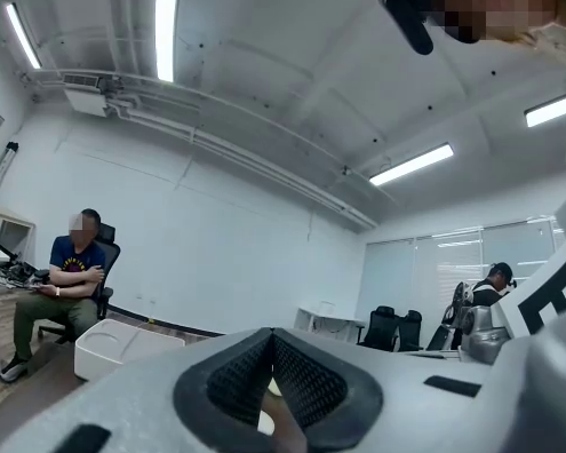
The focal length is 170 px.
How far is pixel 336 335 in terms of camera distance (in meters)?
2.955

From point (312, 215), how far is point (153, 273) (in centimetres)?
294.7

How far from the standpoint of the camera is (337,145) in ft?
10.309

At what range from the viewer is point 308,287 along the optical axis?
3.041 meters

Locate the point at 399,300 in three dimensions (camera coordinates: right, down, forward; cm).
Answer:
(199.8, 119.6, 248.3)

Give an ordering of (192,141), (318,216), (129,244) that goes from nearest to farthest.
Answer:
(129,244)
(192,141)
(318,216)

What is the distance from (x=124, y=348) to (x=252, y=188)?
2.905m

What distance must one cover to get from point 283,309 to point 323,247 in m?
1.423

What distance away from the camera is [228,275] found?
2.474m

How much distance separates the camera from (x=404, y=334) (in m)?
1.858

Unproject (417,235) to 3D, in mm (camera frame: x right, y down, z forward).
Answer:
(2361, 100, 2636)

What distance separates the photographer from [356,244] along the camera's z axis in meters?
3.835

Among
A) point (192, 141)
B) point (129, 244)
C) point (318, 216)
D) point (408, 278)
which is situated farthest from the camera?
point (318, 216)

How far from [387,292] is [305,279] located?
4.966 feet

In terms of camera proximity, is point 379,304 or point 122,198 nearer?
point 122,198

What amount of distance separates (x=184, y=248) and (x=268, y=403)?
2.390m

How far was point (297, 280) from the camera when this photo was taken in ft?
9.788

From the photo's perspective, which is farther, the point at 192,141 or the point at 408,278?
the point at 408,278

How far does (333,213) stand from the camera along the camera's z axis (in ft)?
12.247

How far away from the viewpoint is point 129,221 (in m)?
1.949

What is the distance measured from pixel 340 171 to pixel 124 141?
3.900 m

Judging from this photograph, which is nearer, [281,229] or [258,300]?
[258,300]

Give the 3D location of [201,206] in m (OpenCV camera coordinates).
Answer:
(-1.247, -0.329, 2.504)
